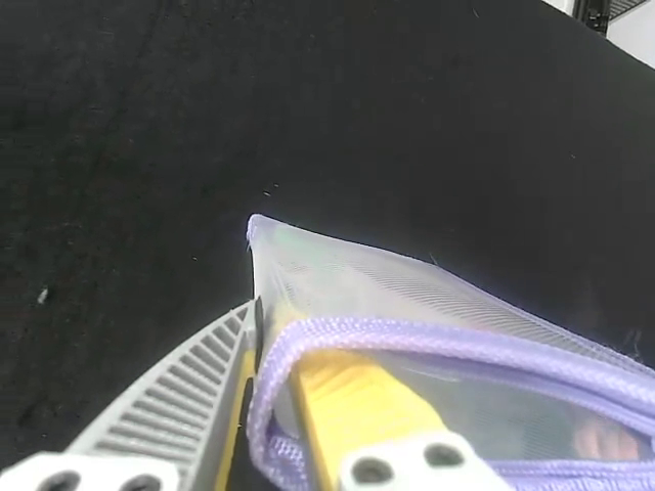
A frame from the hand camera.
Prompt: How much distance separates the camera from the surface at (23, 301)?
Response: 259 mm.

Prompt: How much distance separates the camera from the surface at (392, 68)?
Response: 329 mm.

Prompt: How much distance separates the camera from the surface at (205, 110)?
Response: 294 mm.

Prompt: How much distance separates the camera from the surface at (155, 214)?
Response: 281 mm.

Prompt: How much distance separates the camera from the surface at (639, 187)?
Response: 371 mm.

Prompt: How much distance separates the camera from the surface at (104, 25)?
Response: 284 mm.

